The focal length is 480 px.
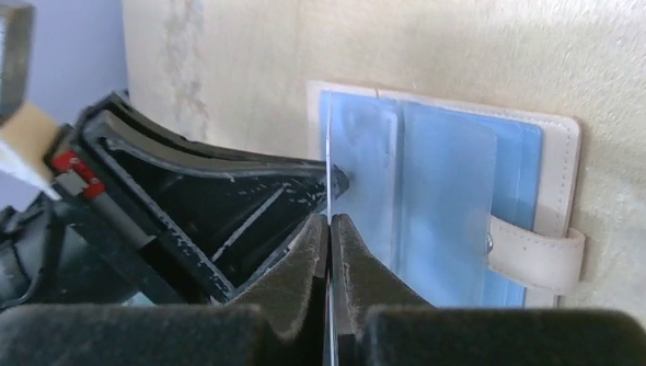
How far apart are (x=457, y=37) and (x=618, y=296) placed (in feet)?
0.375

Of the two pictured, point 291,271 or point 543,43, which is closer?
point 291,271

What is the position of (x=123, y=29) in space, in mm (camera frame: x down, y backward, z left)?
(-189, -583, 245)

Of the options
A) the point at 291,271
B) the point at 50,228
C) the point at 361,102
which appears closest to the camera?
the point at 291,271

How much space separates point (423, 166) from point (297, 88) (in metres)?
0.114

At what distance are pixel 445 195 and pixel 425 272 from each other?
42mm

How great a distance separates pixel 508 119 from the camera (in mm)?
180

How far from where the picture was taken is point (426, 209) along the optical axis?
21.9cm

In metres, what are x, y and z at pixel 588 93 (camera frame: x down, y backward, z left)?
(-0.030, -0.156, -0.089)

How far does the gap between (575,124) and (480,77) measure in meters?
0.044

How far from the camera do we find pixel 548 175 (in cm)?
17.1

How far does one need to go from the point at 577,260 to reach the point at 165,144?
173mm

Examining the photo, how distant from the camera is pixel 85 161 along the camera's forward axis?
0.616 ft

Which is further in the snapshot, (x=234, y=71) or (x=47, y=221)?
(x=234, y=71)

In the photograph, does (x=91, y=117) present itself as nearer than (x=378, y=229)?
Yes

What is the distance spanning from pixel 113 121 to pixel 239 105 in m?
0.179

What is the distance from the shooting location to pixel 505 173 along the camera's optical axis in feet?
0.603

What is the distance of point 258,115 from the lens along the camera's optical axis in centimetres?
34.5

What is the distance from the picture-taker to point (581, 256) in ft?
0.540

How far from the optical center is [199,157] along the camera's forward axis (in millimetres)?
218

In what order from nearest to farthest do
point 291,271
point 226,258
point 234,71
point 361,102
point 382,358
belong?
point 382,358 < point 291,271 < point 226,258 < point 361,102 < point 234,71

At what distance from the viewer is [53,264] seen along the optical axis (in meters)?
0.199

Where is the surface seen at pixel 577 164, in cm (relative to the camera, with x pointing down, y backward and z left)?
(-0.6, -16.2, -8.8)
